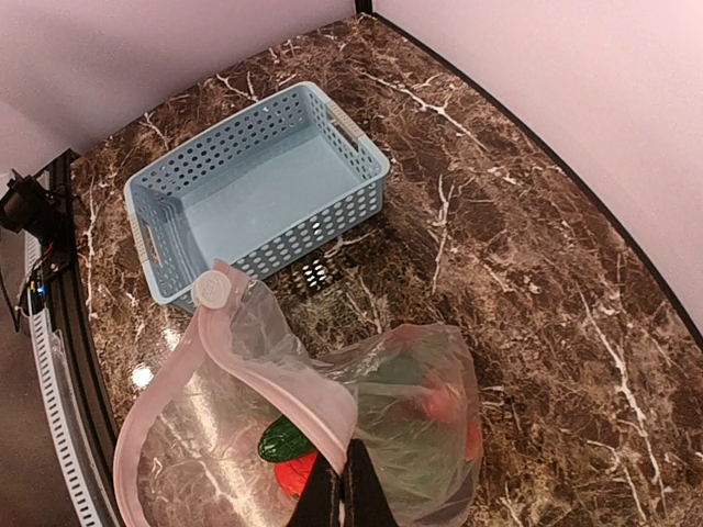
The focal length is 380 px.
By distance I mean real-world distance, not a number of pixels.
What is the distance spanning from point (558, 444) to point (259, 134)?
21.64 inches

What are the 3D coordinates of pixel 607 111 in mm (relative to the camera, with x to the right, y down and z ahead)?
(343, -196, 372)

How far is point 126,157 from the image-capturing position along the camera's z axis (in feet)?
1.916

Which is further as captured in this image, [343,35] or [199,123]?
[343,35]

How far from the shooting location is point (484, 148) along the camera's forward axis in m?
0.500

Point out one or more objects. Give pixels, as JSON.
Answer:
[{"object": "zip-top bag", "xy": [423, 412]}]

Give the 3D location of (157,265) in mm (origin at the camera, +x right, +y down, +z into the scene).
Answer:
(-212, 1, 401)

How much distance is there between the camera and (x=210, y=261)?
467 millimetres

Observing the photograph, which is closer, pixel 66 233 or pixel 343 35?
pixel 66 233

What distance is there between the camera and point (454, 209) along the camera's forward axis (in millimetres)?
463

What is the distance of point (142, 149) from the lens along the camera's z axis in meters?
0.585

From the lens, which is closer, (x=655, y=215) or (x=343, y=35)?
(x=655, y=215)

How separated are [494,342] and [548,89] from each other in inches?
14.40

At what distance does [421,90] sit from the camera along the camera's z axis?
1.846 feet

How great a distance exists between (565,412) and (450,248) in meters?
0.237

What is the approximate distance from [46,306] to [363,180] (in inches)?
20.88

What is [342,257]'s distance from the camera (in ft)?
1.485

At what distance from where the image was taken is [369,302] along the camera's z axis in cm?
42.5
